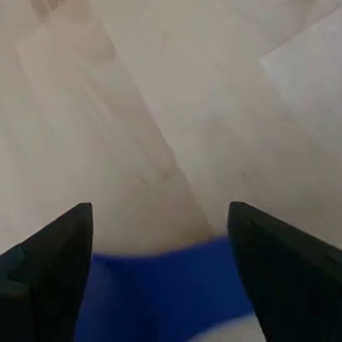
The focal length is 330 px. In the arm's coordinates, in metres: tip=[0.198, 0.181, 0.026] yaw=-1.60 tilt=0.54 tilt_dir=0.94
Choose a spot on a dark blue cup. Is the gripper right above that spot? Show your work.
Dark blue cup: pixel (167, 281)
Spot straight below the gripper: (187, 198)
Gap right in the image ≈ -0.008 m
Gap up in the image ≈ -0.035 m
Image right, in the arm's axes = (cos(yaw), sin(yaw)) = (cos(-1.60), sin(-1.60)) = (-0.029, -1.000)
Image up, in the arm's axes = (-sin(yaw), cos(yaw)) = (1.000, -0.029)
Move = gap right · image right + gap up · image up = -0.008 · (-0.029, -1.000) + (-0.035) · (1.000, -0.029) = (-0.035, 0.009) m
New position = tip + move = (0.198, 0.181) + (-0.035, 0.009) = (0.163, 0.190) m
Length of the move = √((-0.035)² + 0.009²) = 0.036 m
Lined up (within 0.02 m)? 0.036 ≥ 0.02, so no
